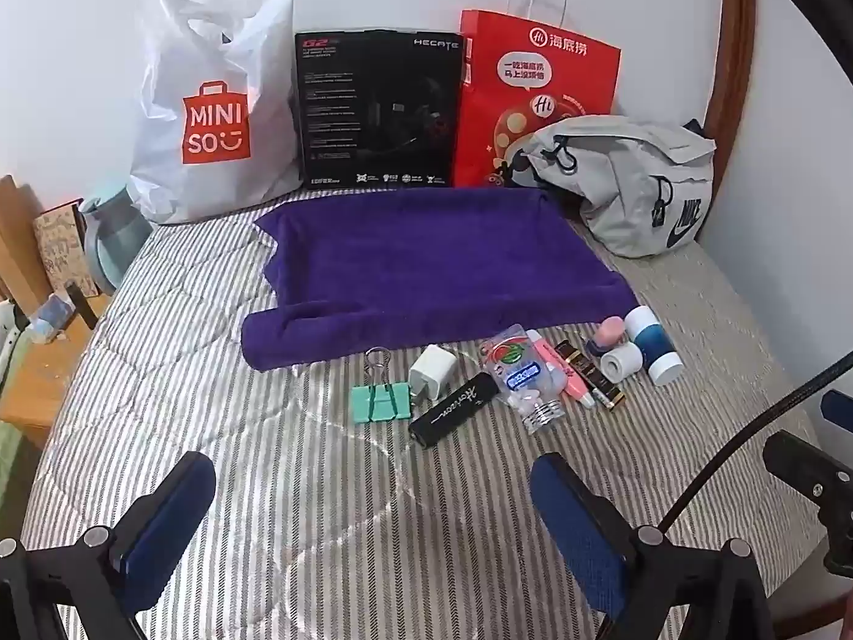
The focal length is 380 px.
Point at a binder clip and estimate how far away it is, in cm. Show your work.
Position in the image: (381, 401)
Opposite edges: (354, 386), (405, 382)
Apparent size = sqrt((405 - 354)^2 + (386 - 382)^2) = 51 px
True size: about 3.8 cm
Depth = focal length * true size / apparent size = 380 * 3.8 / 51 = 28.3 cm
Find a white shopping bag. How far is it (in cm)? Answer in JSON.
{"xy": [218, 146], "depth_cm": 37.5}
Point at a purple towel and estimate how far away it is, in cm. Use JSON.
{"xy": [418, 265], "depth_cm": 38.2}
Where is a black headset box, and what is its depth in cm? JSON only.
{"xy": [378, 94], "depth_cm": 40.3}
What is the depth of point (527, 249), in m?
0.409
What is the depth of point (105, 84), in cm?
38.0
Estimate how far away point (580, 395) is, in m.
0.273
